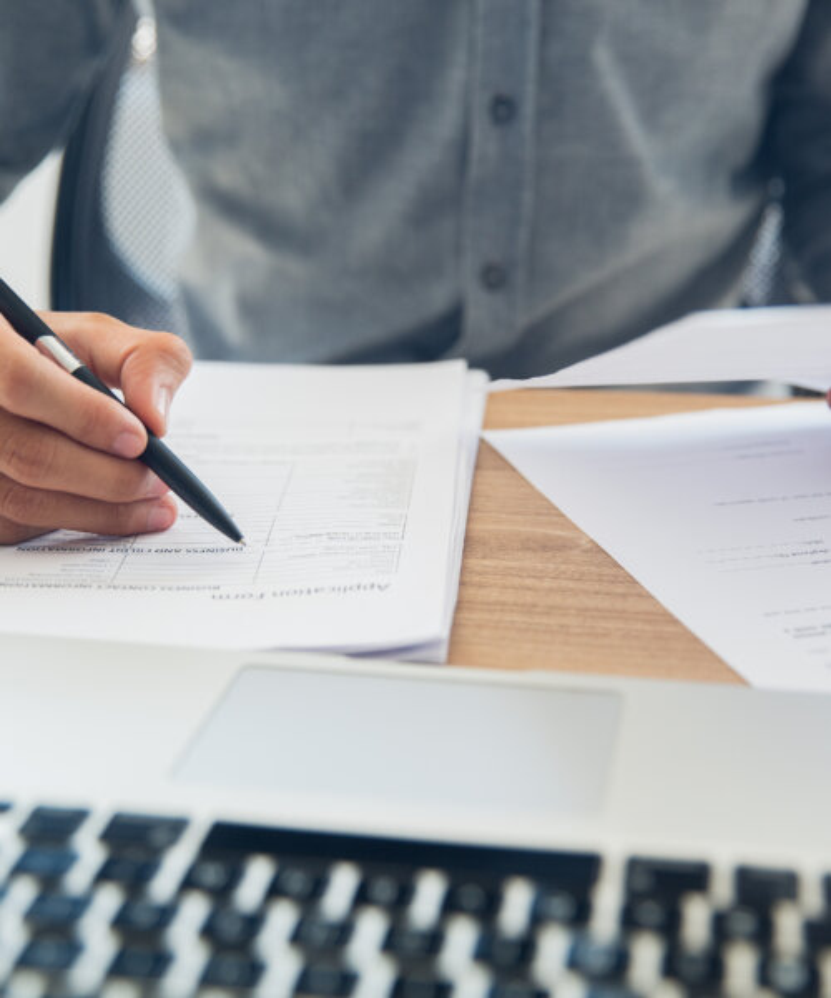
<question>Depth estimate for the pen barrel at x=173, y=469, please.</question>
<answer>56.5 cm</answer>
<question>How wide should I open the fingers to get around the pen barrel at x=173, y=469?</question>
<answer>0.9 cm</answer>
<question>Longest visible extent of the laptop key at x=142, y=834?</question>
<answer>2.0 cm</answer>
